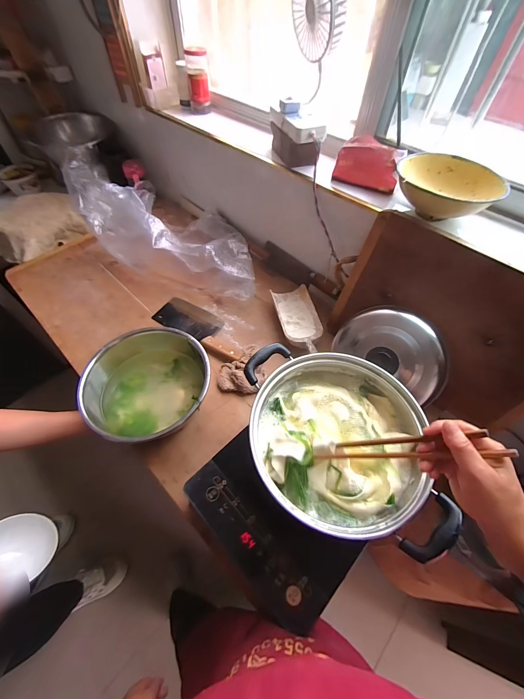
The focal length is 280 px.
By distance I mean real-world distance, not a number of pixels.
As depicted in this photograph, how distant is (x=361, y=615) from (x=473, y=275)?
118.1 cm

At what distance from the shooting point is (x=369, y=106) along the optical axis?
0.622 metres

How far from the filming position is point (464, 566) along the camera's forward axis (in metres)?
0.690

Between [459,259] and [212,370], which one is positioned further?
[212,370]

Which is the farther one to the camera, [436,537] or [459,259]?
[459,259]

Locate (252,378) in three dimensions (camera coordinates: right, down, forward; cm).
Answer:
(-1.6, 4.6, 44.8)

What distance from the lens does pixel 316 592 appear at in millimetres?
423

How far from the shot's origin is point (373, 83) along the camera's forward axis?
595mm

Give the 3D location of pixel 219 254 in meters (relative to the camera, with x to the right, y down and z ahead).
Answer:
(-0.117, -0.260, 0.773)

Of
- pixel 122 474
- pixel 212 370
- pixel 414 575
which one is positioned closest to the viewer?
pixel 212 370

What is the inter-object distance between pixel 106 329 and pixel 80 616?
968mm

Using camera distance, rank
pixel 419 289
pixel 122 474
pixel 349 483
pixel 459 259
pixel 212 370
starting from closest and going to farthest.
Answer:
pixel 349 483 → pixel 459 259 → pixel 419 289 → pixel 212 370 → pixel 122 474

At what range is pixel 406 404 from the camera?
435 millimetres

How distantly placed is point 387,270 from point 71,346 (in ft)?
2.594

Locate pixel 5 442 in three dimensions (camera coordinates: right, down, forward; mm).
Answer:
(-556, 201, 614)

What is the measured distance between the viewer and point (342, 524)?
37.9 centimetres

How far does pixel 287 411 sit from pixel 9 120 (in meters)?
1.722

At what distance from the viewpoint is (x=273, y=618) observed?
41.4 centimetres

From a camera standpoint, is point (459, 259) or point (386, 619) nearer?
point (459, 259)

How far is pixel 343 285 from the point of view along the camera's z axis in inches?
27.37

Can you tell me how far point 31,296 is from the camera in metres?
0.816

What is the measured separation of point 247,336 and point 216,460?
13.24 inches

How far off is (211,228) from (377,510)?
2.885 feet
